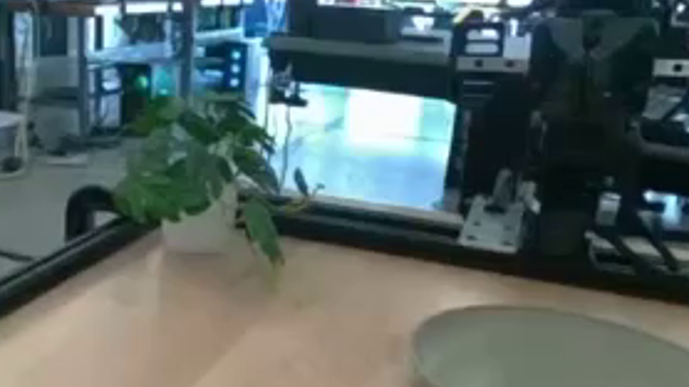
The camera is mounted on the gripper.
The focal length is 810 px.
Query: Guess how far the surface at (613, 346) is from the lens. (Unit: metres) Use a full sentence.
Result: The camera sees the surface at (613, 346) at a depth of 0.559 metres.
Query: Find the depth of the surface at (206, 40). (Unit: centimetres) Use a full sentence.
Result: The camera sees the surface at (206, 40) at a depth of 427.8 centimetres.
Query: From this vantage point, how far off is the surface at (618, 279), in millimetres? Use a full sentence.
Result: Along the camera's viewing axis, the surface at (618, 279) is 703 millimetres out.
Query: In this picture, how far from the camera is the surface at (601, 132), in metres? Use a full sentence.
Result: The camera is separated from the surface at (601, 132) by 0.701 metres.
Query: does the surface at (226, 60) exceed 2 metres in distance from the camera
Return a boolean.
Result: True
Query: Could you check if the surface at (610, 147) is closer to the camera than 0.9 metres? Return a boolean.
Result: True
